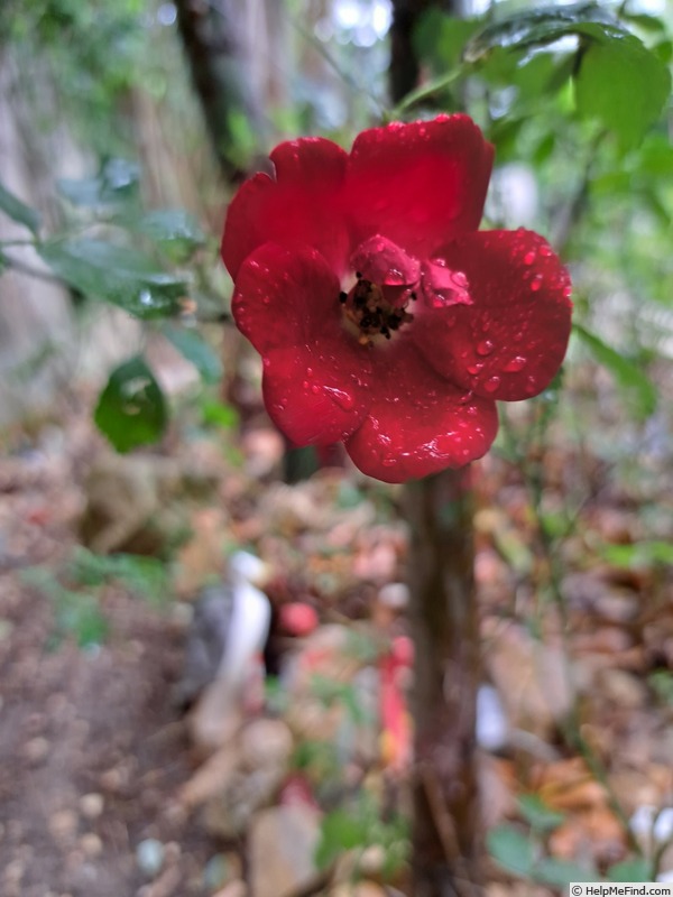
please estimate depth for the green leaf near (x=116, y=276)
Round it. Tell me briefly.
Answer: Its depth is about 0.22 meters.
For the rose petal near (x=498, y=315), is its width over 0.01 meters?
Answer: Yes
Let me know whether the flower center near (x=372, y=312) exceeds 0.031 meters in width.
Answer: No
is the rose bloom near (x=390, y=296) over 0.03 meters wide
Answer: Yes
